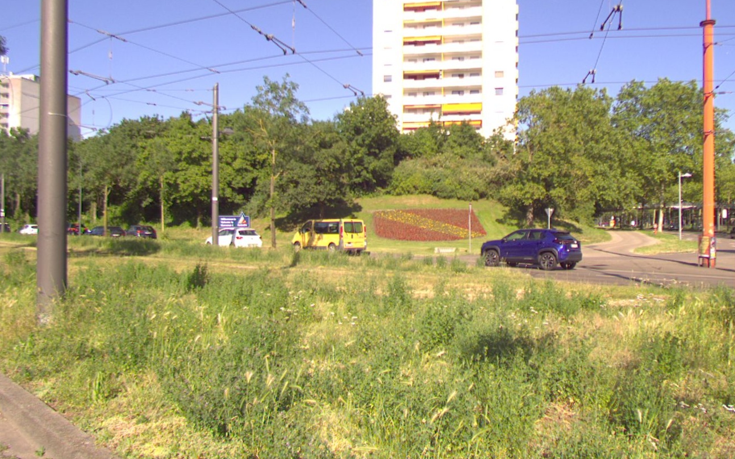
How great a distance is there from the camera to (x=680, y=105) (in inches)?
2626

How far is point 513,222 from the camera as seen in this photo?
48151 millimetres

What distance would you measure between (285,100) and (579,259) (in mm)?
13690

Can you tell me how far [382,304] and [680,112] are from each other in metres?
73.8

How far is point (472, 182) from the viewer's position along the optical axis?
52.9m

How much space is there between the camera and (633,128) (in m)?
68.5

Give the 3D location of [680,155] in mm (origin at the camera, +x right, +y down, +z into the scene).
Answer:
(37474, -8594, 65280)

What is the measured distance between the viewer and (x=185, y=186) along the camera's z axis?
51765mm

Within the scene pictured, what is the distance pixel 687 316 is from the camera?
7336mm

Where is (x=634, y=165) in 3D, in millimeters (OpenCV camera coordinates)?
(32806, -7676, 67372)

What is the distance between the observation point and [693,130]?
65.3 m

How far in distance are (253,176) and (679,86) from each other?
5087 cm

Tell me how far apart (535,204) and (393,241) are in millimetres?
16241

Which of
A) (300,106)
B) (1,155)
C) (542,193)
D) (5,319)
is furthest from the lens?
(1,155)

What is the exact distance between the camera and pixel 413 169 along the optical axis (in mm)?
56053

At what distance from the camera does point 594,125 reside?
7121cm

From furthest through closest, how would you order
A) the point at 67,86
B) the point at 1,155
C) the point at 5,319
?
1. the point at 1,155
2. the point at 67,86
3. the point at 5,319

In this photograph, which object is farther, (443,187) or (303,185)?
(443,187)

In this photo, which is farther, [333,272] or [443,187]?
[443,187]

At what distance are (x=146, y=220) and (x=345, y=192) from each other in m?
32.0

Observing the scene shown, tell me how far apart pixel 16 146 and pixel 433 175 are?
1511 inches

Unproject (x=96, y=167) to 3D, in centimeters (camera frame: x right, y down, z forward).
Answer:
(-1812, -408, 3924)

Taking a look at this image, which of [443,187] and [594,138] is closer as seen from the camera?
[443,187]
